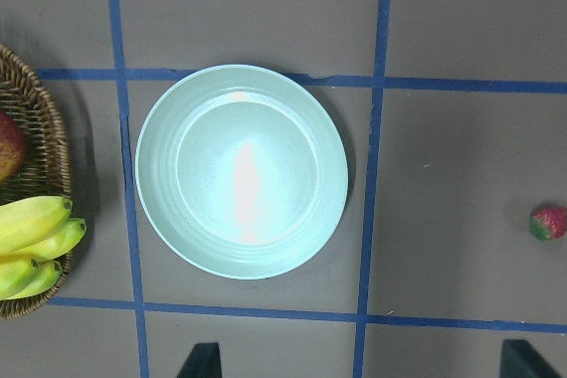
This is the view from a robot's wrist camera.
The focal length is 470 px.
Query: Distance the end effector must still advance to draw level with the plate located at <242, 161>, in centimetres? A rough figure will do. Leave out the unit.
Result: 30
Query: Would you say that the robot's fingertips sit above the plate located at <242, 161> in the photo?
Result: no
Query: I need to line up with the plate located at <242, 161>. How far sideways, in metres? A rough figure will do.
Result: left by 0.10
